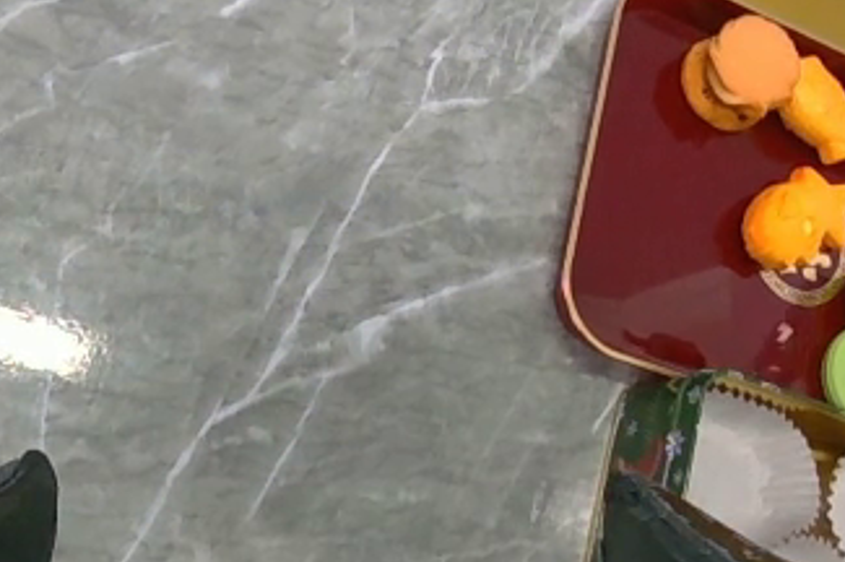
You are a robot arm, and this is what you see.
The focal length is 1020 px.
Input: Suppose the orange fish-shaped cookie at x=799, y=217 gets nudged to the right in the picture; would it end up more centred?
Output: no
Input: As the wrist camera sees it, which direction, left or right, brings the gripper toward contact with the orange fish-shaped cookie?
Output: right
